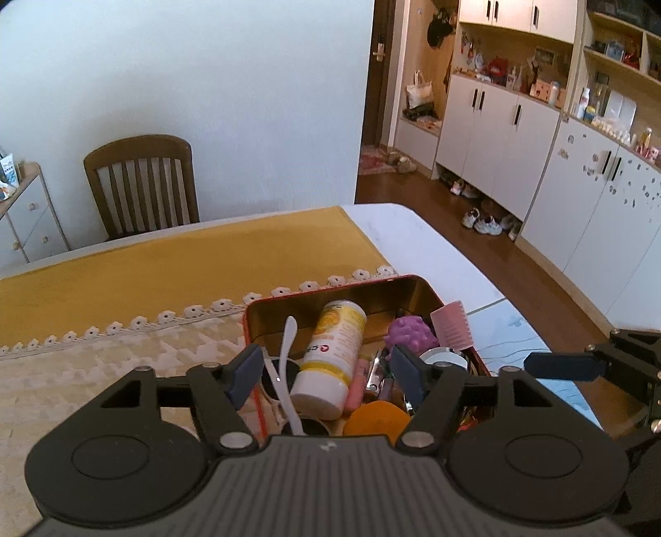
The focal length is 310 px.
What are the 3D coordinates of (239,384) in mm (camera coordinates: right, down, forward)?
(-32, 39, 104)

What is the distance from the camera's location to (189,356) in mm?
289

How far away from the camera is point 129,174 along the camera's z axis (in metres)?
0.887

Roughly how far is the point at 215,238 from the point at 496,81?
2.446 metres

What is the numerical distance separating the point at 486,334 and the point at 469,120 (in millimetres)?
2164

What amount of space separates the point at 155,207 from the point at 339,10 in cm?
97.7

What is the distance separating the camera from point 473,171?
80.52 inches

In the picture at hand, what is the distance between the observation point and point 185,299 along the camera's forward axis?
346mm

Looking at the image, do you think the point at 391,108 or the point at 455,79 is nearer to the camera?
the point at 455,79

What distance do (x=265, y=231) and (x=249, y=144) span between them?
74.9cm

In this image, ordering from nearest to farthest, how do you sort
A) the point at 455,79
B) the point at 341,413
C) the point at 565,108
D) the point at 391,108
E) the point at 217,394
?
the point at 217,394 < the point at 341,413 < the point at 565,108 < the point at 455,79 < the point at 391,108

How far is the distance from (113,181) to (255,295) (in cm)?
92.2

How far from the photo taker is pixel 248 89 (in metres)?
0.907

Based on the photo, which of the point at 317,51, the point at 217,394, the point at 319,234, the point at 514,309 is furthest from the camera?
the point at 317,51

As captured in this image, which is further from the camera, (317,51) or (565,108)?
(565,108)

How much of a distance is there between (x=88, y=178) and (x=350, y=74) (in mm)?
1038

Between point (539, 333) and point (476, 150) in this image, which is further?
point (476, 150)

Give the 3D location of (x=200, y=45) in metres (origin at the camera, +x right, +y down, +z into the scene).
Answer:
(-0.412, -0.747, 0.735)

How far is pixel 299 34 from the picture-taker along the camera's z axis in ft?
2.717

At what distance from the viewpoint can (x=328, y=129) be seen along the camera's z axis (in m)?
1.124

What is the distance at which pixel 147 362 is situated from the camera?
276 mm

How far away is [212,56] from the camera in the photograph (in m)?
0.778

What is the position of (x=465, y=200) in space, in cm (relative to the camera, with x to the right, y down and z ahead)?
(111.1, -60.5, 226.9)
